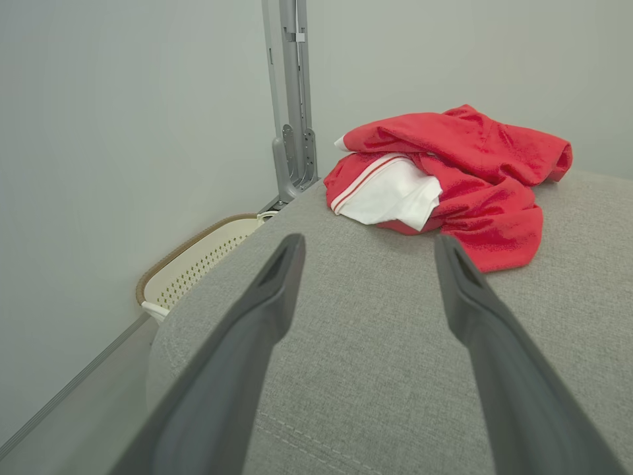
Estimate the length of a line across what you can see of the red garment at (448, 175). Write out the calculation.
True size ≈ 21.8 cm
Edges: (346, 135), (541, 213)
Size in the image = √((541 - 346)² + (213 - 135)²) = 210 px
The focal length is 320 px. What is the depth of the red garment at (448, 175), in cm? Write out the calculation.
Depth = focal length × true size / size in the image = 320 × 21.8 / 210 = 33.2 cm
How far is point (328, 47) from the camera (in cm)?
84.7
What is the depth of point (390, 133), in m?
0.339
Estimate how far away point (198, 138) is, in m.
0.633
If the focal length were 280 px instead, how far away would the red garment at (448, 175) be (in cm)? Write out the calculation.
Depth = focal length × true size / size in the image = 280 × 21.8 / 210 = 29.1 cm
